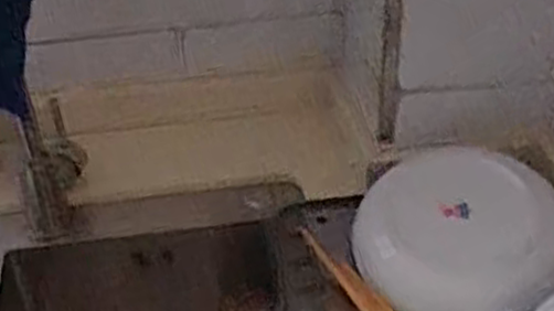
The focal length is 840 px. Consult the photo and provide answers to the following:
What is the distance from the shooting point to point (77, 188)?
911mm

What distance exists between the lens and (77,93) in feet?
3.217

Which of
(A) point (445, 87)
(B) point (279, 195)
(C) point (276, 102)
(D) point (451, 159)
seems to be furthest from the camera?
(C) point (276, 102)

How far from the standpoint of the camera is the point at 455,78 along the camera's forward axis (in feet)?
2.764

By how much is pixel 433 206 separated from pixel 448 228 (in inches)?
0.94

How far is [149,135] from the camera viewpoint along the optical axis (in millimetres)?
1031

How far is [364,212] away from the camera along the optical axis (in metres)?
0.835

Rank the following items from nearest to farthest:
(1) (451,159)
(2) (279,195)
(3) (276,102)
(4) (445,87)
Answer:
(1) (451,159) → (4) (445,87) → (2) (279,195) → (3) (276,102)

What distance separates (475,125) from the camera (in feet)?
2.854

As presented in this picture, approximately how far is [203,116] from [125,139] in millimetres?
100

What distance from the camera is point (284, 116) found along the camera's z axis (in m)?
1.063

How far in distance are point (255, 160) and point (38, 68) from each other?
1.001 ft

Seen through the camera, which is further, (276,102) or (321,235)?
(276,102)

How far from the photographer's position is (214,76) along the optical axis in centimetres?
100.6

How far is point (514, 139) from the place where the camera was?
88.5 cm

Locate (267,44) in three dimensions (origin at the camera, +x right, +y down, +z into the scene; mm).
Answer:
(-11, -130, 985)

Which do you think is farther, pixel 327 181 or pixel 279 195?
pixel 327 181

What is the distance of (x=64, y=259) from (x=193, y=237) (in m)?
0.140

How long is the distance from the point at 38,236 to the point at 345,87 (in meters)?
0.409

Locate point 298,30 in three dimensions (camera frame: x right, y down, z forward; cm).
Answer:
(2.5, -14.6, 97.5)

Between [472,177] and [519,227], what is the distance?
58mm

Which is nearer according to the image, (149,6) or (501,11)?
(501,11)

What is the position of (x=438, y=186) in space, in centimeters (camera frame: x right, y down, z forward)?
(14.6, 2.8, 77.6)
